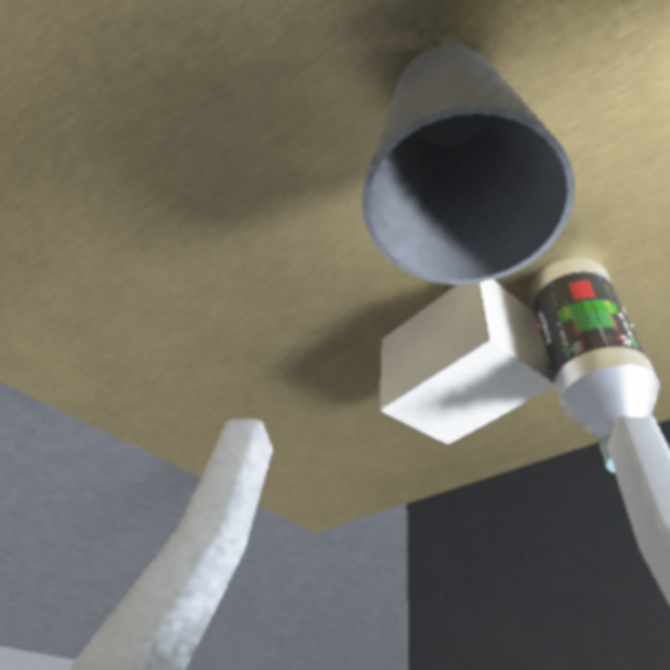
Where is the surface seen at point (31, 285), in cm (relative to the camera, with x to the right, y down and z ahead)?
(-21.9, -4.2, 41.7)

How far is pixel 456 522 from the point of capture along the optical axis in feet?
2.91

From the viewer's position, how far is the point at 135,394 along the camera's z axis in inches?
20.43

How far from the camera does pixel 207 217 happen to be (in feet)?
1.15

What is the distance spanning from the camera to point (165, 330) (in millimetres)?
445

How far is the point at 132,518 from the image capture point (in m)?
2.53

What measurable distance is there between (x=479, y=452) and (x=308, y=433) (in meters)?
0.19

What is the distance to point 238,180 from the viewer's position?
32.4cm

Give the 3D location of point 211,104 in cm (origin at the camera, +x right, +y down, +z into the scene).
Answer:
(-7.0, -13.4, 28.7)

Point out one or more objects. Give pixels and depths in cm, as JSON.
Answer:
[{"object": "box", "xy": [462, 361], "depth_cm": 33.4}, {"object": "cup", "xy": [464, 174], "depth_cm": 26.4}, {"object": "bottle", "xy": [592, 347], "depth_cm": 29.2}]

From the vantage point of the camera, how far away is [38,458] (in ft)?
7.05

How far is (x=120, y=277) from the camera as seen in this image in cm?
40.2
